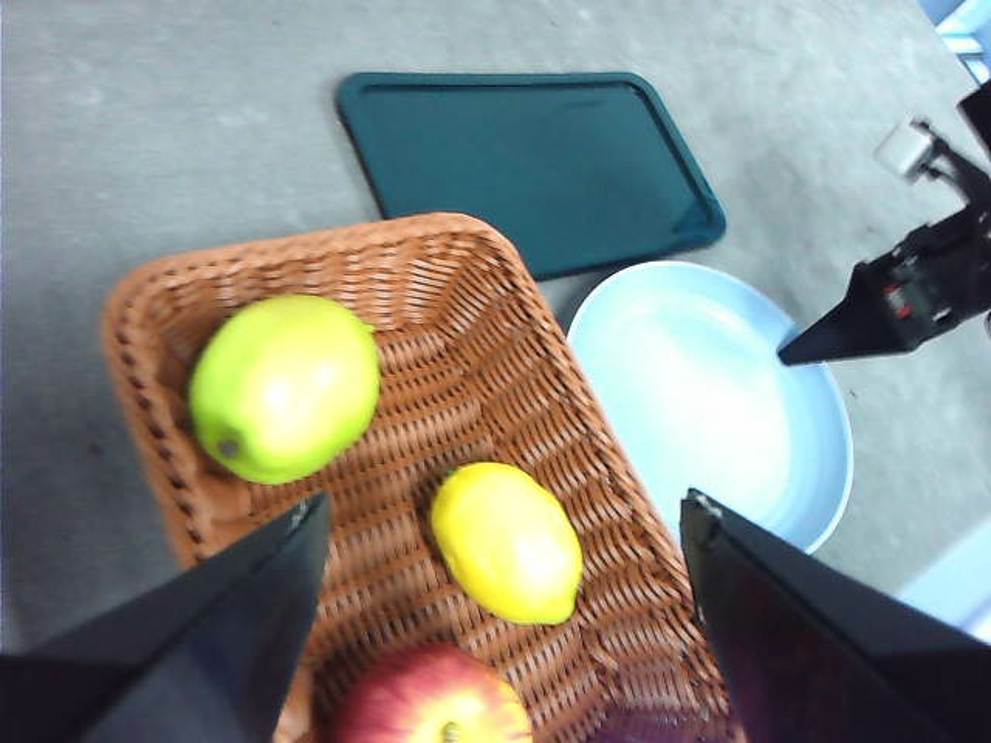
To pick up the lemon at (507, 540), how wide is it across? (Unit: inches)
~2.3 in
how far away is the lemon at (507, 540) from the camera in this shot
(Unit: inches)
~11.8 in
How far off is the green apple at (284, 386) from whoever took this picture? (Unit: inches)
~10.8 in
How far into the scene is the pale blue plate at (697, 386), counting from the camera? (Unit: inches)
~18.4 in
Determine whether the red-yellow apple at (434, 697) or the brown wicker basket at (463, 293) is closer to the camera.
the red-yellow apple
